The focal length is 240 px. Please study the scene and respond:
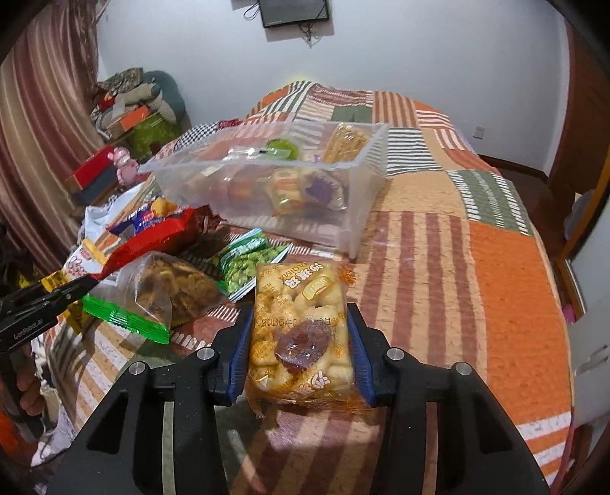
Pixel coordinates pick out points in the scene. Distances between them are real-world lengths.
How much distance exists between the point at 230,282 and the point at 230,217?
9.2cm

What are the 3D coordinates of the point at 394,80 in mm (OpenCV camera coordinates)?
(594, -1070, 1080)

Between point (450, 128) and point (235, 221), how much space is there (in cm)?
55.6

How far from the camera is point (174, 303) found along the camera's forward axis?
14.5 cm

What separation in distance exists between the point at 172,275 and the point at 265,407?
4.07 inches

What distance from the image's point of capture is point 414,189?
0.23 meters

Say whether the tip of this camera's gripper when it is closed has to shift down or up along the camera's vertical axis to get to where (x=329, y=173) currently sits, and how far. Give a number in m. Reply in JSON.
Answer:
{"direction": "up", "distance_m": 0.087}

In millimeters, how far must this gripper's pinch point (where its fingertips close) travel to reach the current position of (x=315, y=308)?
30

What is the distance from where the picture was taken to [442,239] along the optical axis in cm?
17.6

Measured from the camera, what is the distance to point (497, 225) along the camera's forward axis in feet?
0.56

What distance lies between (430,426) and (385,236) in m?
0.15

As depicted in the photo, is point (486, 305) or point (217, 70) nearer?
point (486, 305)

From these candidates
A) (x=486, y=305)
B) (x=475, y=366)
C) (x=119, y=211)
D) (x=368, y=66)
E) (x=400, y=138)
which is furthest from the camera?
(x=368, y=66)

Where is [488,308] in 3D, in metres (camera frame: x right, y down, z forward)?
(0.138, 0.040, 0.126)

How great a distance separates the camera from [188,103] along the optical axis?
1.38 meters

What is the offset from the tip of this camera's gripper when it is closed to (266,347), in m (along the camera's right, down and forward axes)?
(-0.014, 0.002, -0.040)

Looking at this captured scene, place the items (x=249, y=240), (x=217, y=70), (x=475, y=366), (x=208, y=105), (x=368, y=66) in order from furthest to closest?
(x=208, y=105) → (x=217, y=70) → (x=368, y=66) → (x=249, y=240) → (x=475, y=366)

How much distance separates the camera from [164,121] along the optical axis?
1293 mm

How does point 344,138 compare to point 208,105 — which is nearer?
point 344,138

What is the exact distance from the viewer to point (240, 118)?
4.782 ft

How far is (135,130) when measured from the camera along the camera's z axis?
1.10m

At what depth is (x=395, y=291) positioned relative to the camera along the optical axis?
15.3cm

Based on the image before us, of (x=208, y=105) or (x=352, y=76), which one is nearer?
(x=352, y=76)

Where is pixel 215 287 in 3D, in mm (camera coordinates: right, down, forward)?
(-59, 25, 160)

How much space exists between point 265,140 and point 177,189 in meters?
0.15

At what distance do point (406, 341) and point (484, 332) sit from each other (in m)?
0.06

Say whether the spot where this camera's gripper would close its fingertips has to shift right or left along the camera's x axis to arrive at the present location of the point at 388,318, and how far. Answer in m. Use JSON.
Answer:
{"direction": "right", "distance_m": 0.056}
